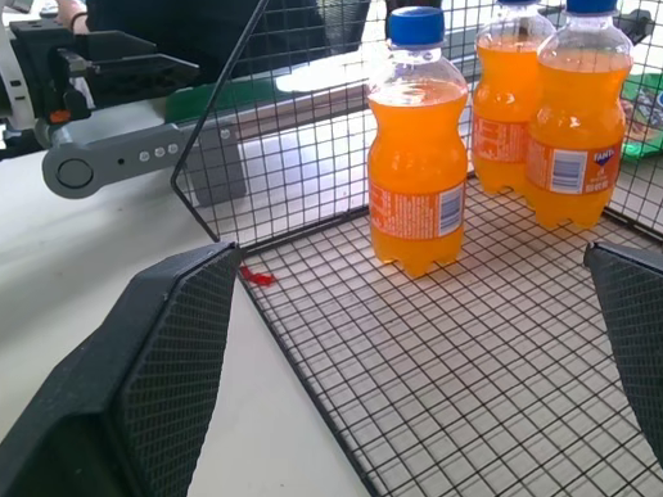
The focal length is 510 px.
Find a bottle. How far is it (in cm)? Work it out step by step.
Position in the image: (418, 158)
Opposite edges: (418, 8), (418, 276)
Span in the image = 276 - 8 = 268 px
True span ≈ 15.9 cm
Distance = focal length * true span / span in the image = 510 * 15.9 / 268 = 30.3 cm
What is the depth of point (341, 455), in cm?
23.2
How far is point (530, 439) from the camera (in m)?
0.233
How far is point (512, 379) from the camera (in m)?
0.262
